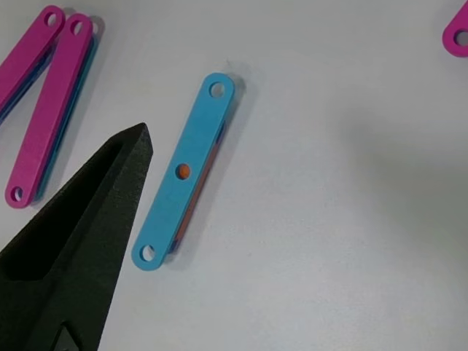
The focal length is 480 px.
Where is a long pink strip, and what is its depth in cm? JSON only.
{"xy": [75, 38], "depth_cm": 29.7}
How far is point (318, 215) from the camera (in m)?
0.257
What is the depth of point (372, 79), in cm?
25.8
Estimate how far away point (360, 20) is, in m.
0.264
